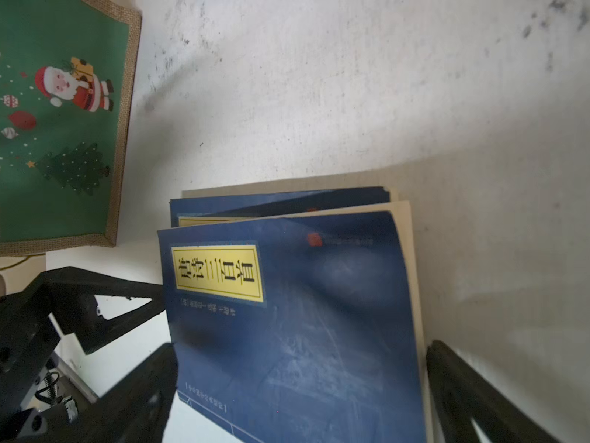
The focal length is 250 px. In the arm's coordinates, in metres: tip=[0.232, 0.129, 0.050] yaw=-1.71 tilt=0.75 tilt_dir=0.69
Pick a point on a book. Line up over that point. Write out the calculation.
Book: pixel (294, 303)
Spot straight below the gripper: (328, 334)
Offset right in the picture ≈ -0.019 m
Offset up in the picture ≈ 0.011 m
Picture right, in the arm's axes = (cos(yaw), sin(yaw)) = (cos(-1.71), sin(-1.71)) = (-0.139, -0.990)
Picture up, in the arm's axes = (-sin(yaw), cos(yaw)) = (0.990, -0.139)
Move = offset right × picture right + offset up × picture up = -0.019 × (-0.139, -0.990) + 0.011 × (0.990, -0.139) = (0.014, 0.017) m
Goal = tip + move = (0.232, 0.129) + (0.014, 0.017) = (0.246, 0.146) m
Length of the move = √(0.014² + 0.017²) = 0.022 m
Lined up to begin with (within 0.02 m)? 0.022 ≥ 0.02, so no
